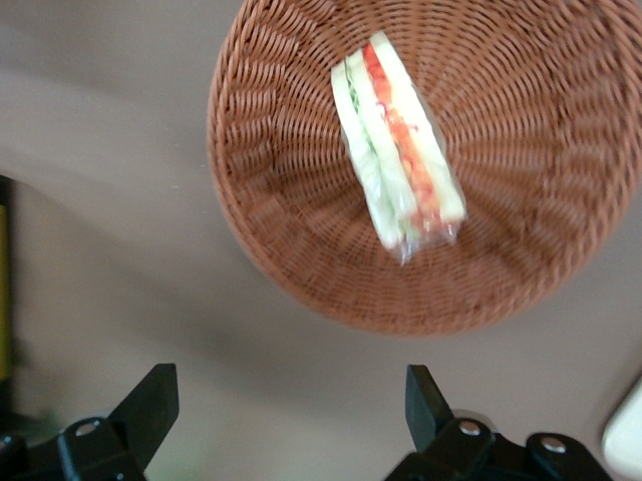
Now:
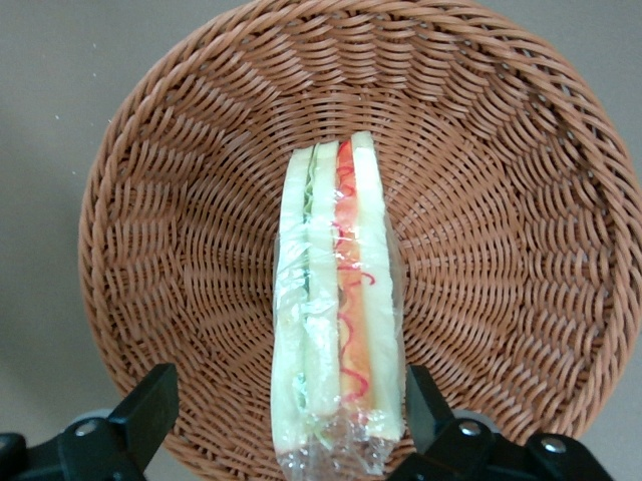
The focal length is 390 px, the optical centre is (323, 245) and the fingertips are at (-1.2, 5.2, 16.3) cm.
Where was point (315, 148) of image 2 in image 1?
[346, 60]
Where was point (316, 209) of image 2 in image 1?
[362, 100]
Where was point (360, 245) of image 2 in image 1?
[397, 110]
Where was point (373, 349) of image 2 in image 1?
[430, 167]
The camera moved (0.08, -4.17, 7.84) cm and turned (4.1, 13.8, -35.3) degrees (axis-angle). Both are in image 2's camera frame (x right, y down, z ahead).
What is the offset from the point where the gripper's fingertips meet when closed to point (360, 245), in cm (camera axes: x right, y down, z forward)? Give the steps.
In image 1: (397, 110)
Lens distortion: small
Without the rotation = (397, 110) rotated by (-4.1, -13.8, 35.3) degrees = (360, 180)
Parallax in y = 180 − 245 = -65 px
Pixels from centre = 180 − 245 = -65 px
Depth = (focal length × move down − pixels from centre × move ahead) ÷ parallax = (390 × (-4.17) − (-65) × 7.84) ÷ (-65) = (-1626.3 − (-509.6)) ÷ (-65) = -1116.7 ÷ (-65) = 17.2 cm
Right of the camera = (x − centre x) × depth ÷ focal length = (360 − 323) × 17.2 ÷ 390 = 1.6 cm
Down from the camera = (y − centre y) × depth ÷ focal length = (245 − 245) × 17.2 ÷ 390 = 0.0 cm
From the fingertips = (right, down, depth) − fingertips = (1.6, 0.0, 17.2) − (-1.2, 5.2, 16.3) = (2.8, -5.2, 0.9) cm
Between the fingers? no
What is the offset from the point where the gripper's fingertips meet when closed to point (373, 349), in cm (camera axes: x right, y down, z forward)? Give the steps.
In image 1: (430, 167)
Lens distortion: small
Without the rotation = (430, 167) rotated by (-4.1, -13.8, 35.3) degrees = (354, 242)
Parallax in y = 242 − 349 = -107 px
Pixels from centre = 242 − 245 = -3 px
Depth = (focal length × move down − pixels from centre × move ahead) ÷ parallax = (390 × (-4.17) − (-3) × 7.84) ÷ (-107) = (-1626.3 − (-23.52)) ÷ (-107) = -1602.78 ÷ (-107) = 15.0 cm
Right of the camera = (x − centre x) × depth ÷ focal length = (373 − 323) × 15.0 ÷ 390 = 1.9 cm
Down from the camera = (y − centre y) × depth ÷ focal length = (349 − 245) × 15.0 ÷ 390 = 4.0 cm
From the fingertips = (right, down, depth) − fingertips = (1.9, 4.0, 15.0) − (-1.2, 5.2, 16.3) = (3.1, -1.2, -1.3) cm
Between the fingers? maybe
